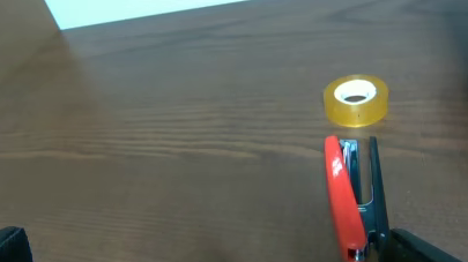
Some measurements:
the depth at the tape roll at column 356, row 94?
Around 34.3 cm
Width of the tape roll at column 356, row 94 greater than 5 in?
No
